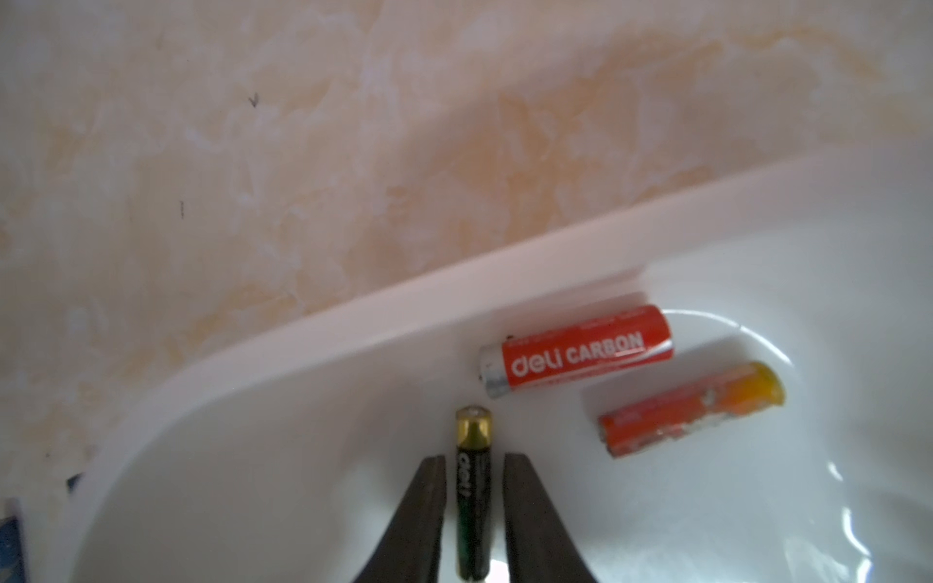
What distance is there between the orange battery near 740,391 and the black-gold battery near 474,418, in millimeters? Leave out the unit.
68
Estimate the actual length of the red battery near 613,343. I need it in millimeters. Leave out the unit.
48
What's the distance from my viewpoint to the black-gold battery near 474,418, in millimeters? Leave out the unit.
93
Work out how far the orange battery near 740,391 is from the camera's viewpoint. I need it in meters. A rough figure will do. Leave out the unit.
0.08
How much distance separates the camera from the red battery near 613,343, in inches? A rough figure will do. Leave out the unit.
3
